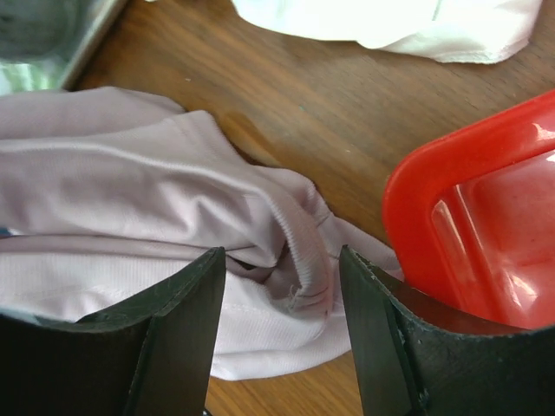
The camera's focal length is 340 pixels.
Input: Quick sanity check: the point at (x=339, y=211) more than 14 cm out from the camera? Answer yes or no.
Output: yes
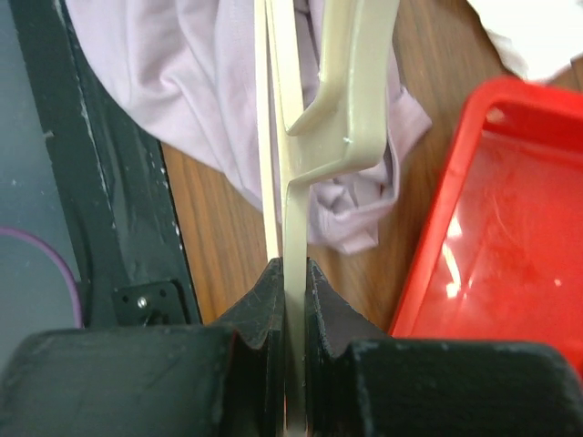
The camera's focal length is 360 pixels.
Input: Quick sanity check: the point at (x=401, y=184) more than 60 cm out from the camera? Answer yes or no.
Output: no
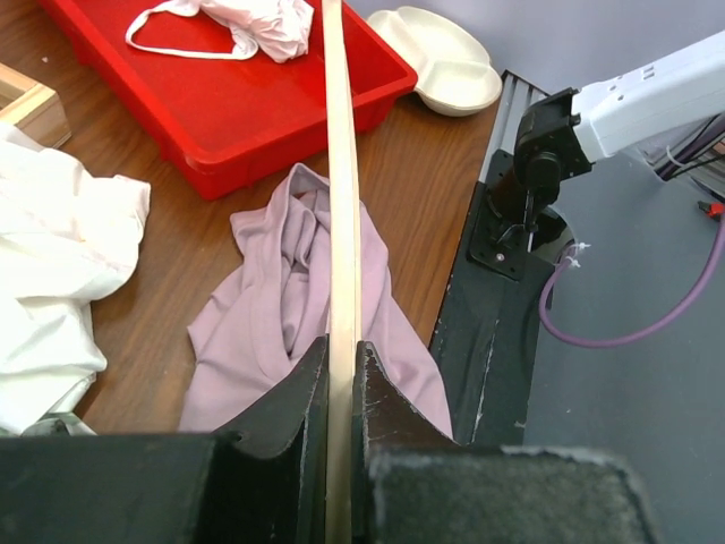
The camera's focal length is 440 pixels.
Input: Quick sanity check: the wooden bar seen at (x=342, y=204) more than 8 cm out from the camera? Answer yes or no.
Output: yes
